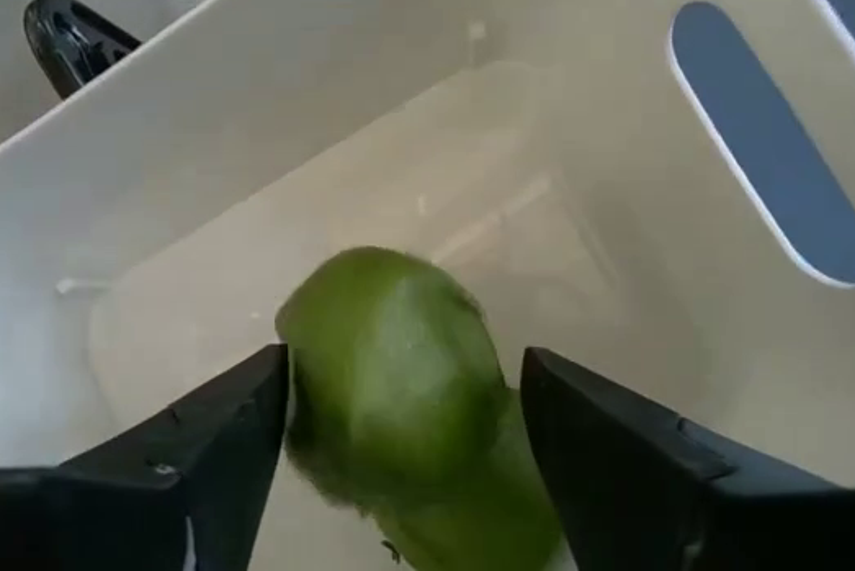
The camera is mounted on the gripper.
If the end effector wanted to touch the white basket at (159, 195), how should it shift along each of its own axes in centimetres? No need to be exact.
=> Left: 6cm; up: 3cm; forward: 5cm.
Checking: how far is the green roundish fruit at (399, 390) from my camera right now in centimetres? No need to be exact.
=> Around 10cm.
